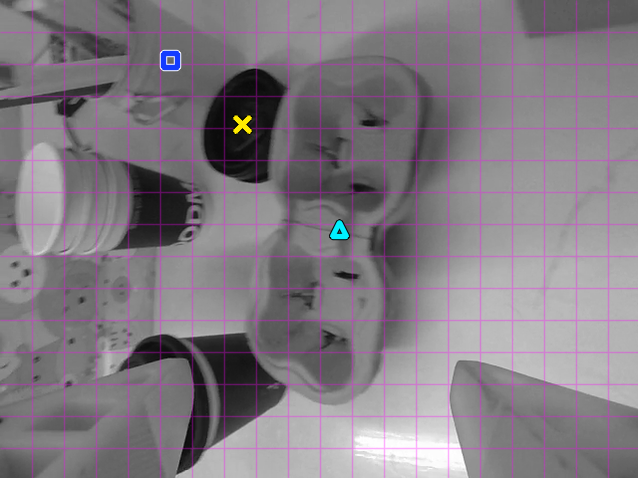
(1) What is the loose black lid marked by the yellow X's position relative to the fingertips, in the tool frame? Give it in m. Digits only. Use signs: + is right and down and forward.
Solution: [-0.069, -0.008, 0.280]
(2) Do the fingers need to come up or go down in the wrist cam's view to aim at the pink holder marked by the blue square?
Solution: up
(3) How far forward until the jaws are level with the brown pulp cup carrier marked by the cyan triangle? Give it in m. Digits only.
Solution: 0.146
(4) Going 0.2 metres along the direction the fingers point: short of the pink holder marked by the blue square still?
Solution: yes
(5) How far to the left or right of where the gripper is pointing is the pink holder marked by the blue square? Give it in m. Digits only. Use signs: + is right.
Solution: -0.122
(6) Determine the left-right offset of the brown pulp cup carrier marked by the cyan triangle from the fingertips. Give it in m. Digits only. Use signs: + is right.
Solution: 0.011
